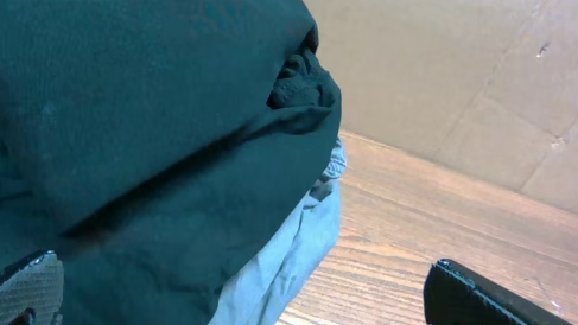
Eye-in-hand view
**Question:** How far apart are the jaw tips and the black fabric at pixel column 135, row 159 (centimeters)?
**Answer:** roughly 6.8 cm

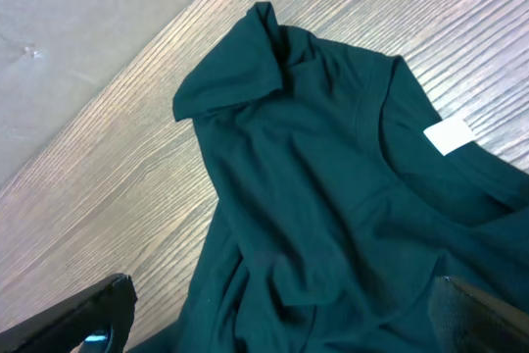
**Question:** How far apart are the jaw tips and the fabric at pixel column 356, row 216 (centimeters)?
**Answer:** roughly 22.6 cm

